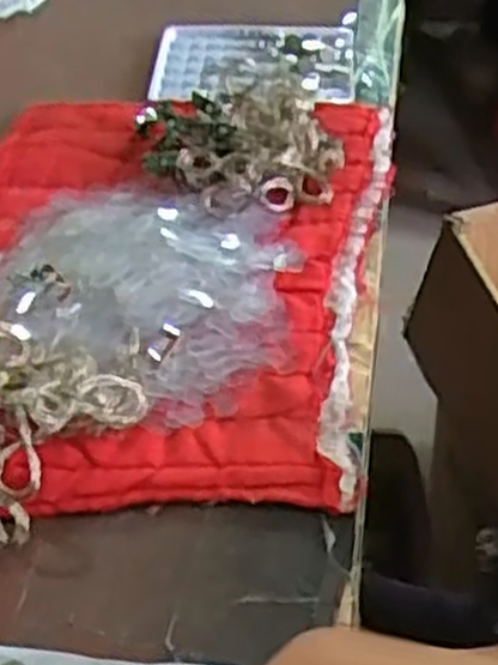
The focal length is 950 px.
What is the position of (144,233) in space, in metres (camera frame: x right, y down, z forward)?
(-0.052, -0.049, 0.501)

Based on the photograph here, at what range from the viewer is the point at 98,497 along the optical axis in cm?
41.0

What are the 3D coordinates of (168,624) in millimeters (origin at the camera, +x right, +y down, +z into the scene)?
(-32, 116, 374)

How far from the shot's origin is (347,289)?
1.618 ft

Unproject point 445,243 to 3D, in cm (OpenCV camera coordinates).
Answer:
(18.4, -8.2, 88.1)

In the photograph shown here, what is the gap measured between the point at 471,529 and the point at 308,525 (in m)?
0.621

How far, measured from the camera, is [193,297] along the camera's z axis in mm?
481

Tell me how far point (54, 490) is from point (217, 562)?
77 millimetres

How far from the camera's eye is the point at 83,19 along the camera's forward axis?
711 millimetres

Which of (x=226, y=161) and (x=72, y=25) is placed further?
(x=72, y=25)

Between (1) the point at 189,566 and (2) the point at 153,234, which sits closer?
(1) the point at 189,566

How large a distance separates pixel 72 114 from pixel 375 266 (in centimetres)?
22.2

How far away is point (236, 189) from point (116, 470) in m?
0.185

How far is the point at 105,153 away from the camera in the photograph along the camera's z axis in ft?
1.930

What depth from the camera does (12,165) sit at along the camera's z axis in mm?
565

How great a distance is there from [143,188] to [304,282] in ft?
0.404

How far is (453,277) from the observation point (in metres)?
0.866

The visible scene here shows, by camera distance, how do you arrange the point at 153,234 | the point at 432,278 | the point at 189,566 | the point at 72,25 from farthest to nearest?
the point at 432,278, the point at 72,25, the point at 153,234, the point at 189,566

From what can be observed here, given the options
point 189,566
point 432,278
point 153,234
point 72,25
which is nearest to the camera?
point 189,566

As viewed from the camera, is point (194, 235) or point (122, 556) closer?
point (122, 556)

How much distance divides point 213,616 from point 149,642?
0.087ft

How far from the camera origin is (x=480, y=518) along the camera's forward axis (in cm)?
96.9

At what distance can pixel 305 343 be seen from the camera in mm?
467
